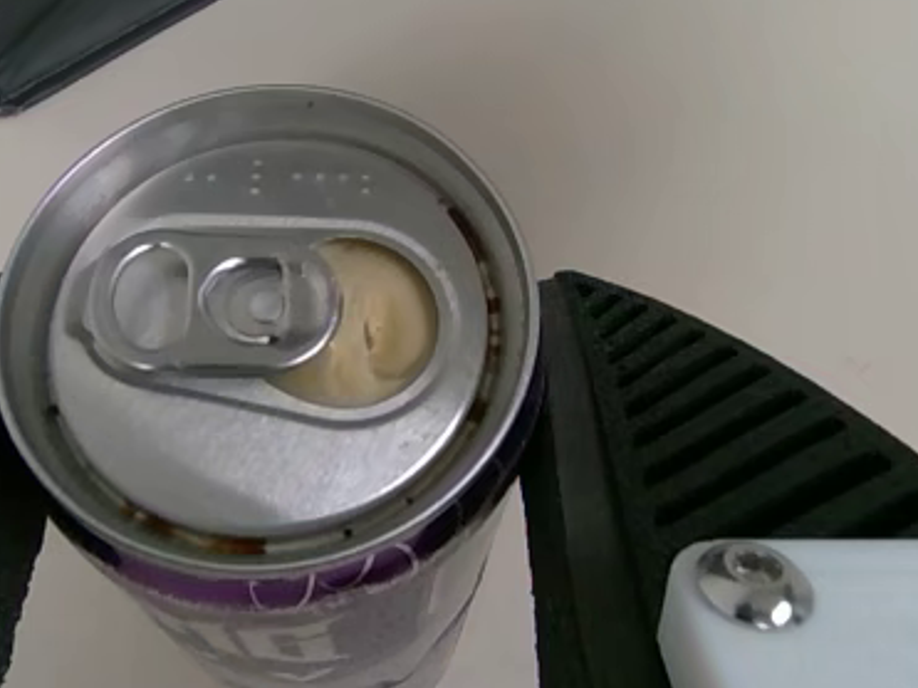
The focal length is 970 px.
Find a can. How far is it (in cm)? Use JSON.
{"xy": [265, 337], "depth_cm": 10.0}
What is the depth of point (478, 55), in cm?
31.6
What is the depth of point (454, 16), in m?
0.326
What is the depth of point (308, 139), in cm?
11.7
